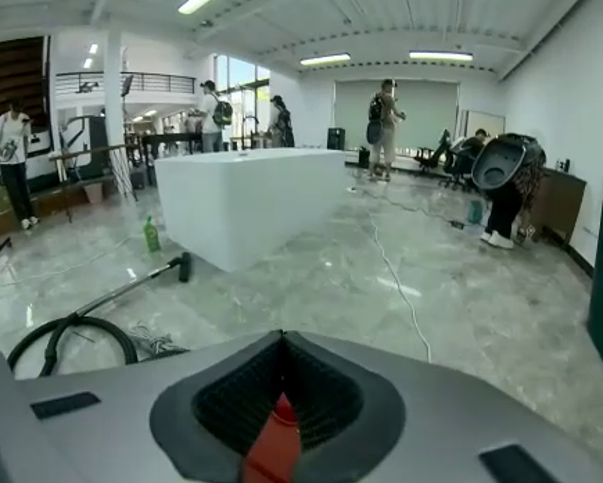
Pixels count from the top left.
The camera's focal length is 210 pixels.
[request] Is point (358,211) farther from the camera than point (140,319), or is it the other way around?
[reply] Point (358,211).
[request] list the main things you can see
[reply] A big white block, a green bottle, a vacuum hose and wand, cables, chairs, a cabinet and several people, some with backpacks.
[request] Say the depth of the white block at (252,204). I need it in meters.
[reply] Approx. 1.0m.
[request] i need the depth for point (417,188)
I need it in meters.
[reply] Approx. 3.5m.
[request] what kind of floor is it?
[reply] shiny grey marble-look floor
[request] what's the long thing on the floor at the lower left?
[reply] It looks like a vacuum cleaner wand with a black ribbed hose.
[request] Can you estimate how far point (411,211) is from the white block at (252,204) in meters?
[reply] Approx. 1.9m.
